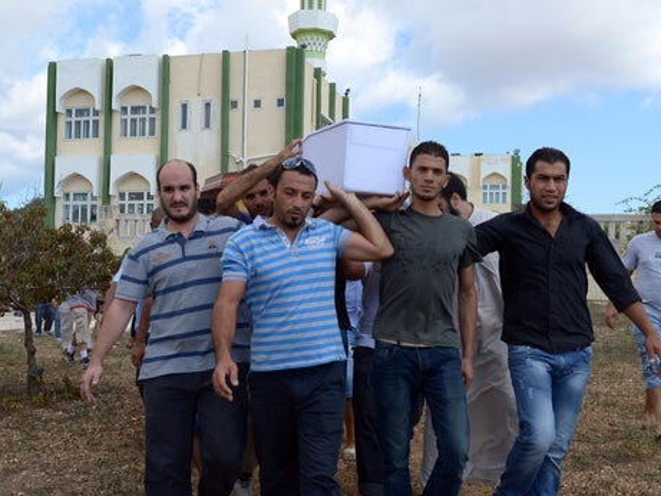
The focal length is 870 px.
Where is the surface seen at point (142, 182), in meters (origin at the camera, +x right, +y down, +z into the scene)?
(-8.14, -2.82, 37.53)

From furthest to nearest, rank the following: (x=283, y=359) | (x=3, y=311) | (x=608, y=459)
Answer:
(x=3, y=311) > (x=608, y=459) > (x=283, y=359)

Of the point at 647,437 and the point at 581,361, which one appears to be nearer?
the point at 581,361

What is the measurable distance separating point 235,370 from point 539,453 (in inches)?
60.0

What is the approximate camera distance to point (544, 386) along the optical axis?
164 inches

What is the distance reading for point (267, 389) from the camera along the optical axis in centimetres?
372

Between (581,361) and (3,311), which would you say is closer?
(581,361)

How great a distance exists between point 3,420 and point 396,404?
16.1 ft

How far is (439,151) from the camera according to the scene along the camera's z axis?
13.4ft

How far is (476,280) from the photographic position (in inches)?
194

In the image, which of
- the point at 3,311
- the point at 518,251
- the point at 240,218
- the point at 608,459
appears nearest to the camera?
the point at 518,251

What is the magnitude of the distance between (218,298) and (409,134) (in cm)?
139

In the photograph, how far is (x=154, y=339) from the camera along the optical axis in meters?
3.97

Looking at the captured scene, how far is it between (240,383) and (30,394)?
5.01 metres

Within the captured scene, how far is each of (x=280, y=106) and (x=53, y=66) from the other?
10556 mm

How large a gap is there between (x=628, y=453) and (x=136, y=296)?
4187mm

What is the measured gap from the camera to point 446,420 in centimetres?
395

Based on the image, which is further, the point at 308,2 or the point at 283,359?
the point at 308,2

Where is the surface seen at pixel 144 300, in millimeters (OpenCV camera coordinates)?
(-922, 259, 4259)

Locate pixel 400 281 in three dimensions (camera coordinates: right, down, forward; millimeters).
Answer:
(323, 156, 4011)

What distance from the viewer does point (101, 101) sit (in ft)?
122

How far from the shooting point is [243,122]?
3555cm

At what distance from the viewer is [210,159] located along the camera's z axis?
36589mm
